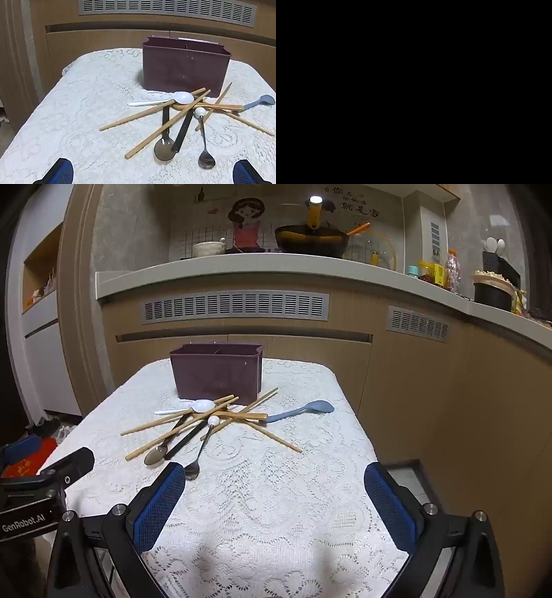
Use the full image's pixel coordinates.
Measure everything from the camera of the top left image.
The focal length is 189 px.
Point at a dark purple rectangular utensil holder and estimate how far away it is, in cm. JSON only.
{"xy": [185, 68], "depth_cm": 38.2}
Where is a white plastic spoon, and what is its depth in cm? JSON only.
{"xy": [182, 98], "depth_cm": 36.8}
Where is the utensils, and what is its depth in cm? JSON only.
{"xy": [183, 130], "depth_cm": 31.4}
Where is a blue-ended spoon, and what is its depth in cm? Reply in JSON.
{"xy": [263, 101], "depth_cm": 39.1}
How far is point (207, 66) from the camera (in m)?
0.37
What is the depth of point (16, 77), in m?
0.53
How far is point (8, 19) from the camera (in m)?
0.42
